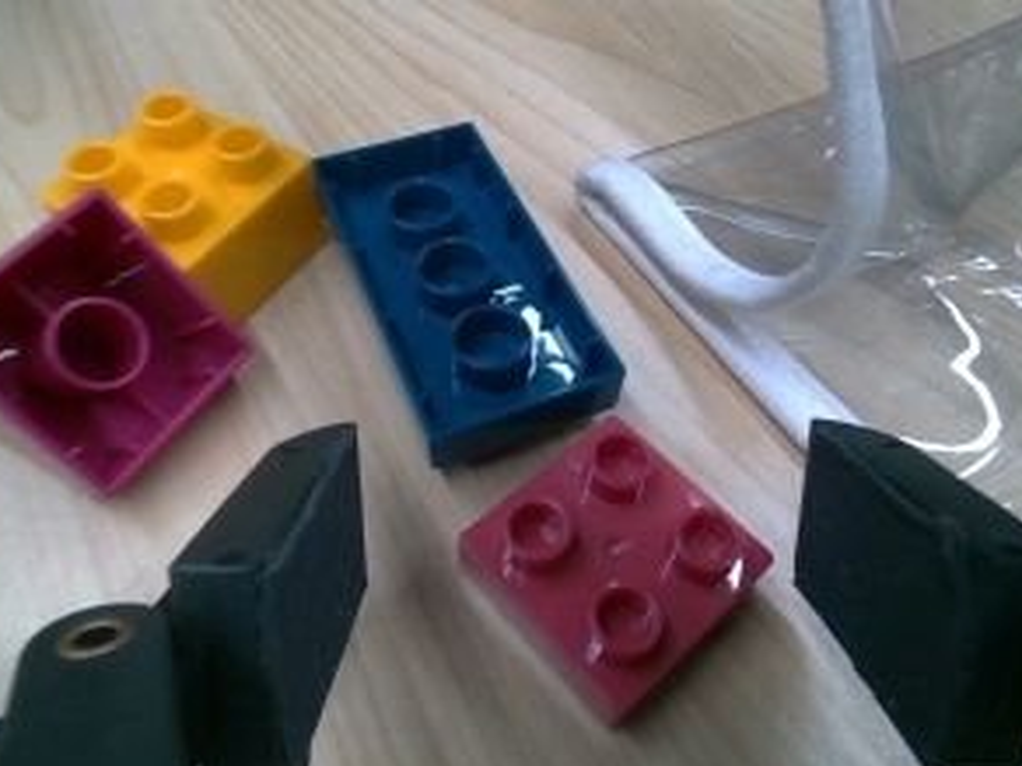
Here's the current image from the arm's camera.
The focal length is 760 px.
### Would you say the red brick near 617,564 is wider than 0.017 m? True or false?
True.

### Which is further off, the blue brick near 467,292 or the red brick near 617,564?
I'd go with the blue brick.

